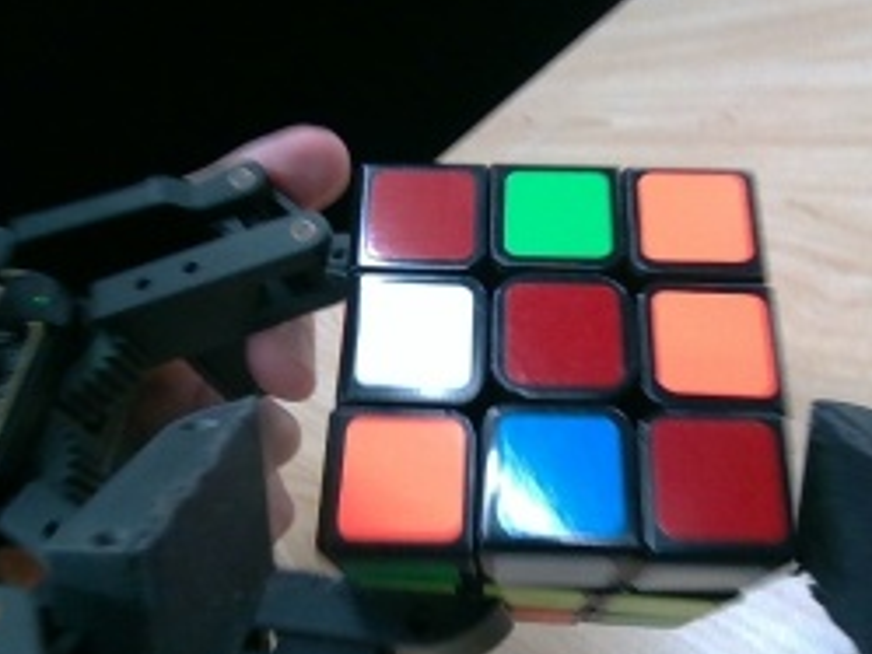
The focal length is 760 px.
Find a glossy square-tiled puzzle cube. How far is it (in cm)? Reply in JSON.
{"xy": [558, 466], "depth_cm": 10.0}
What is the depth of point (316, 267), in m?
0.161
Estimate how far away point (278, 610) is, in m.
0.122
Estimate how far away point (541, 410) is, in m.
0.103
